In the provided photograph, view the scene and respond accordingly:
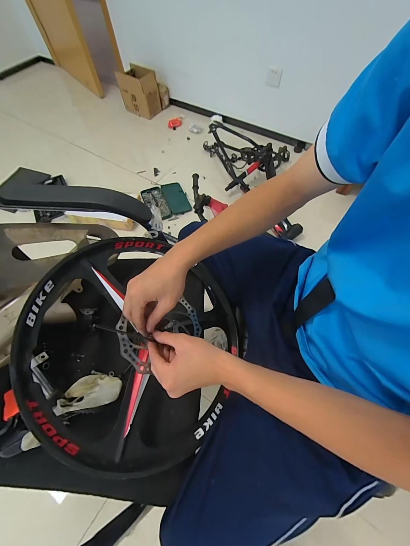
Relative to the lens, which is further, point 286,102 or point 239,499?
point 286,102

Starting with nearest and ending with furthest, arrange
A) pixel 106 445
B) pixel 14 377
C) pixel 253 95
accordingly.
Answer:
pixel 14 377 < pixel 106 445 < pixel 253 95

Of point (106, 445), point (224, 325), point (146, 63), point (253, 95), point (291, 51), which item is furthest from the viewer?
point (146, 63)

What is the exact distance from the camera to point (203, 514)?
0.321 m

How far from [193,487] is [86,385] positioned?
26.0 cm

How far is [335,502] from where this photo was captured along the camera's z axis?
31.1cm

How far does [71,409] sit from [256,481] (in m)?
0.296

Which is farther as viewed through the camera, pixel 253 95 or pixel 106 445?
pixel 253 95

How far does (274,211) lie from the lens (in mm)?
362

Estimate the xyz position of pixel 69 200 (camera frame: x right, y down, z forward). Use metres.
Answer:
(-0.250, -0.134, 0.412)

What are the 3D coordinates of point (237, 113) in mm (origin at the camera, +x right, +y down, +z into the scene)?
(233, -1134, 1586)

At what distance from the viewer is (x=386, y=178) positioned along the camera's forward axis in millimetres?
224

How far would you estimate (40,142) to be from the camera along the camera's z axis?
149.1 cm

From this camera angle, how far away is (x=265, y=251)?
1.800ft

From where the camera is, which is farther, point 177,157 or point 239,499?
point 177,157

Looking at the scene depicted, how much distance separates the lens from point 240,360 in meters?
0.316

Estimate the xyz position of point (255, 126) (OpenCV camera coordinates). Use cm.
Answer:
(35.9, -104.4, 159.5)

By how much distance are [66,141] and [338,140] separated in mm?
1909

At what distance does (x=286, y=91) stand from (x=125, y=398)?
179.7 cm

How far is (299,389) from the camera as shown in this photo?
0.280 meters

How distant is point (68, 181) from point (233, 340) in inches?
58.94

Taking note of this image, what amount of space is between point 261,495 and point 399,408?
0.734ft

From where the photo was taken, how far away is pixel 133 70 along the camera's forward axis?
1.685m
